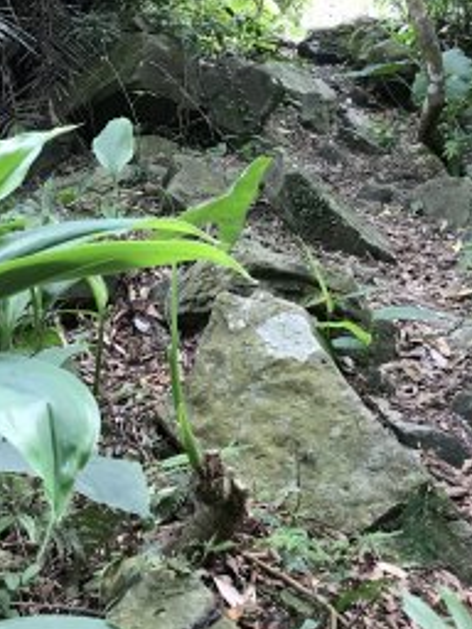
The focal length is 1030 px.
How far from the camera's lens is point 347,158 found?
5575mm

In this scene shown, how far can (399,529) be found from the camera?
255 cm

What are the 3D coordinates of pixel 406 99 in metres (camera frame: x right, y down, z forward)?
(1.10, -1.38, 6.50)

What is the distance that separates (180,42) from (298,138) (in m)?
1.02

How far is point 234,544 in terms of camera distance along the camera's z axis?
2.19m

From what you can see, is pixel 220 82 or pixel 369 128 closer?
pixel 220 82

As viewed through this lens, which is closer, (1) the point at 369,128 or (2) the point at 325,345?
(2) the point at 325,345

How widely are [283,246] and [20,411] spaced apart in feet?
10.6

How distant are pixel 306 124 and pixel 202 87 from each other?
1.07 metres

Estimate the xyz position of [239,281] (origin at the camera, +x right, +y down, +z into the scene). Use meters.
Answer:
(0.01, -0.11, 3.27)

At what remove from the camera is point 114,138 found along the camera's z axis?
2515mm

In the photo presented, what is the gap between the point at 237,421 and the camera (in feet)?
8.99

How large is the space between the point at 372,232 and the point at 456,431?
1285 mm

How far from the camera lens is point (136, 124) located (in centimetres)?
461

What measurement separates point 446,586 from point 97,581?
87 centimetres

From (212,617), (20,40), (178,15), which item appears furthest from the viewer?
(178,15)

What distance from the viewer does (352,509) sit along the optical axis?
255cm

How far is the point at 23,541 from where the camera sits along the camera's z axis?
2249 millimetres

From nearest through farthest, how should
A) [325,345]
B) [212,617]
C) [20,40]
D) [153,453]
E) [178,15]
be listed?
1. [212,617]
2. [153,453]
3. [325,345]
4. [20,40]
5. [178,15]

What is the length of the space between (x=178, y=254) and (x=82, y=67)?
390cm

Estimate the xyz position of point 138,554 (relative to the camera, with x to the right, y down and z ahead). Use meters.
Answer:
(-0.19, 0.48, 2.18)

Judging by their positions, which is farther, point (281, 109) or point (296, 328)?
point (281, 109)

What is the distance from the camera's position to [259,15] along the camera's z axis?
7474 mm
